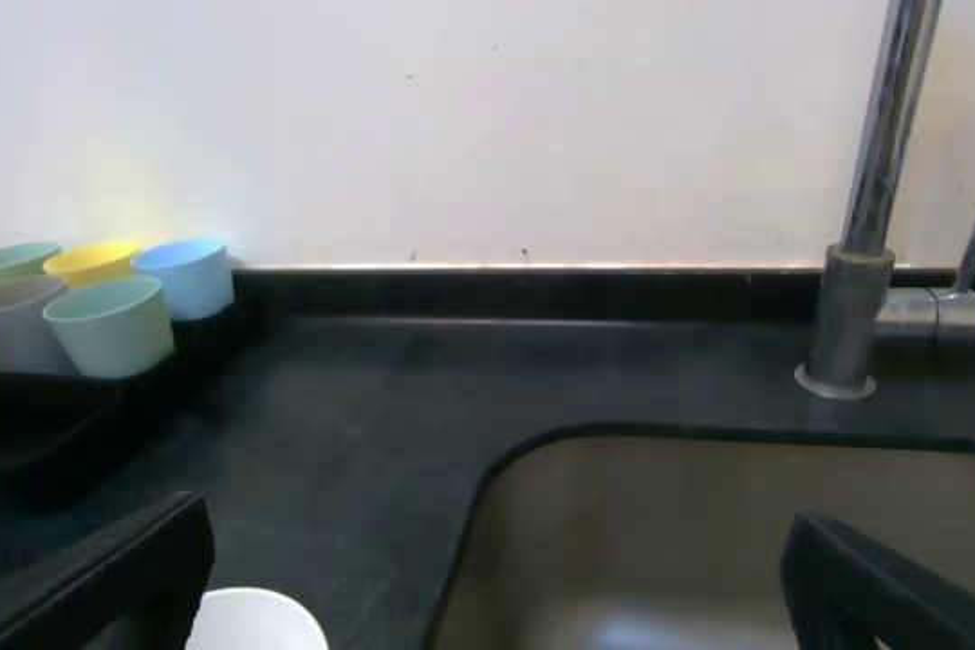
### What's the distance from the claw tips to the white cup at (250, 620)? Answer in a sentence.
The gap from the gripper tips to the white cup at (250, 620) is around 13.4 cm.

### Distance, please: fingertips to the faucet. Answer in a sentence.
The gap from the gripper tips to the faucet is around 34.2 cm.

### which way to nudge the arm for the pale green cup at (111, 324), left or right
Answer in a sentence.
The pale green cup at (111, 324) is positioned to the gripper's left.

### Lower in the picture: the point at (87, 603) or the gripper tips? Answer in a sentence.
In the picture, the point at (87, 603) appears lower than the gripper tips.

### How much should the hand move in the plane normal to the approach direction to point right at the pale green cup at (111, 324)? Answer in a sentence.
Aligning the claw with the pale green cup at (111, 324) in the gripper's own frame takes 26.9 cm to the left and 10.9 cm down.

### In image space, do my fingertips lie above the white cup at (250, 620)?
Yes.

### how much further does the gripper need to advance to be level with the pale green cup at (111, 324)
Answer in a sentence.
Projected onto the approach axis, the distance from the fingertips to the pale green cup at (111, 324) comes to 27.2 cm.

